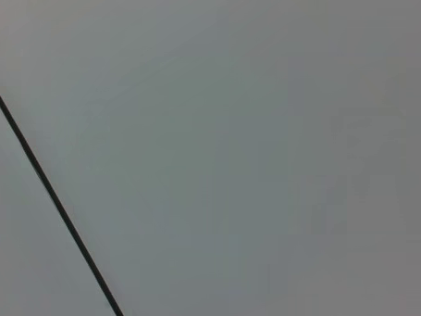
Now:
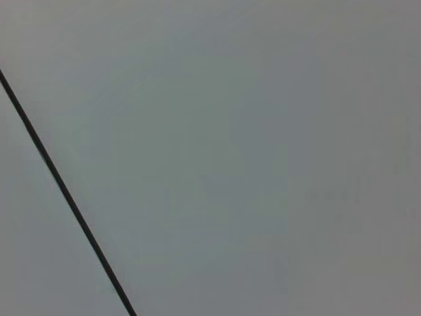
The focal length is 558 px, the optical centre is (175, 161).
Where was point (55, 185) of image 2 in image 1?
[47, 197]
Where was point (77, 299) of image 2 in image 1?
[69, 311]
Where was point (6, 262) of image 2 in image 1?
out of view
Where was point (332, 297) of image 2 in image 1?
[325, 306]
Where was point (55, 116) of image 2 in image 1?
[47, 127]
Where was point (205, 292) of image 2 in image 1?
[198, 302]
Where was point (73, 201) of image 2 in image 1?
[65, 212]
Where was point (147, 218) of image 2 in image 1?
[140, 228]
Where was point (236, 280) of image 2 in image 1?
[229, 290]
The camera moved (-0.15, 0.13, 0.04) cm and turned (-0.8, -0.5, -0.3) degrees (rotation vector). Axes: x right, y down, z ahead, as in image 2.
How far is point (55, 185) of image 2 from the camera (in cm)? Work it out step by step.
In image 1: (47, 197)
Lens distortion: small
Corrected for the turn = (47, 197) rotated by (0.8, 0.5, 0.3) degrees = (52, 188)
Disparity in x = 52 - 55 = -3 px, too small to triangulate
Depth ≈ 32.5 cm
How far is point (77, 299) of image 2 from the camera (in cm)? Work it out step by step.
In image 1: (69, 311)
Lens distortion: small
Corrected for the turn = (69, 311) rotated by (0.8, 0.5, 0.3) degrees = (74, 302)
Disparity in x = 74 - 77 = -3 px, too small to triangulate
Depth ≈ 32.3 cm
